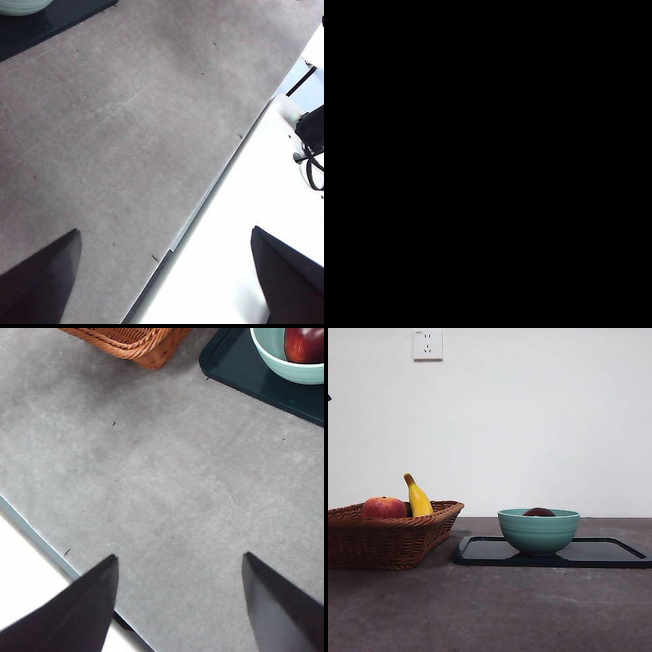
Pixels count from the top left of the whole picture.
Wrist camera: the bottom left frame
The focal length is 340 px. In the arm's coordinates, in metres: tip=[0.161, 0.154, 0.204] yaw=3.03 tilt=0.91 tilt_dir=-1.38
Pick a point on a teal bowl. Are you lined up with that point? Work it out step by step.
Teal bowl: at (322, 372)
Where the gripper would land if lowered vertically: (259, 618)
Offset right in the image ≈ 0.082 m
Offset up in the image ≈ 0.187 m
Image right, in the arm's axes = (cos(yaw), sin(yaw)) = (cos(3.03), sin(3.03)) = (-0.994, 0.111)
Image up, in the arm's axes = (-sin(yaw), cos(yaw)) = (-0.111, -0.994)
Move = offset right * image right + offset up * image up = 0.082 * (-0.994, 0.111) + 0.187 * (-0.111, -0.994) = (-0.102, -0.177) m
Target = tip + move = (0.161, 0.154) + (-0.102, -0.177) = (0.059, -0.023) m
Length of the move = sqrt((-0.102)^2 + (-0.177)^2) = 0.204 m
Lined up (within 0.02 m)? 0.204 >= 0.02, so no
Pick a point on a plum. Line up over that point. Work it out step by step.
Plum: at (319, 332)
Where the gripper would land if lowered vertically: (259, 618)
Offset right in the image ≈ 0.085 m
Offset up in the image ≈ 0.223 m
Image right, in the arm's axes = (cos(yaw), sin(yaw)) = (cos(3.03), sin(3.03)) = (-0.994, 0.111)
Image up, in the arm's axes = (-sin(yaw), cos(yaw)) = (-0.111, -0.994)
Move = offset right * image right + offset up * image up = 0.085 * (-0.994, 0.111) + 0.223 * (-0.111, -0.994) = (-0.109, -0.212) m
Target = tip + move = (0.161, 0.154) + (-0.109, -0.212) = (0.052, -0.058) m
Length of the move = sqrt((-0.109)^2 + (-0.212)^2) = 0.238 m
Lined up already (within 0.02 m)? 0.238 >= 0.02, so no
